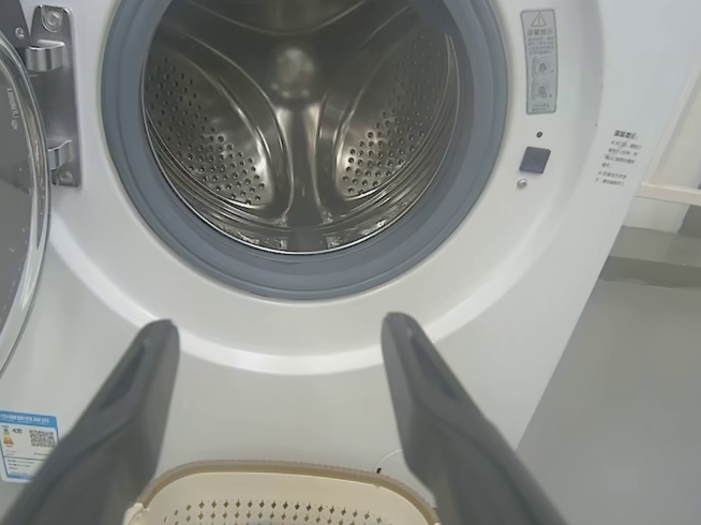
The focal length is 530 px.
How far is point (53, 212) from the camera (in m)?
0.461
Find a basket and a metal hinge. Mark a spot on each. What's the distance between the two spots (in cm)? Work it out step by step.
Basket: at (206, 498), depth: about 53.4 cm
Metal hinge: at (49, 62), depth: about 38.5 cm
Offset across the image: about 39.4 cm
Depth offset = 53.4 - 38.5 = 14.9 cm
Distance = sqrt(offset across the image^2 + depth offset^2) = sqrt(39.4^2 + 14.9^2) = 42.1 cm
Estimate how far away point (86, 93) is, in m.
0.417
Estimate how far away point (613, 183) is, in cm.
45.3
